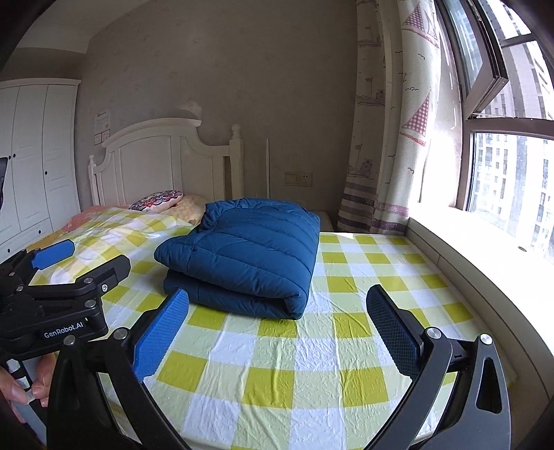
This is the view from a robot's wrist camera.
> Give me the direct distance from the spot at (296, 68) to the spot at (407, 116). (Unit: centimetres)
roughly 91.2cm
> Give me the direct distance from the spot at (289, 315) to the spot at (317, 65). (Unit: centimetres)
roughly 136.6cm
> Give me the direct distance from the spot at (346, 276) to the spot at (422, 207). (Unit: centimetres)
roughly 55.5cm
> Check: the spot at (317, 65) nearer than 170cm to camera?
yes
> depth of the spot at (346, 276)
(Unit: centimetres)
roughly 42.7cm
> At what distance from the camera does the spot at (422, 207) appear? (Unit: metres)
roughly 0.717m
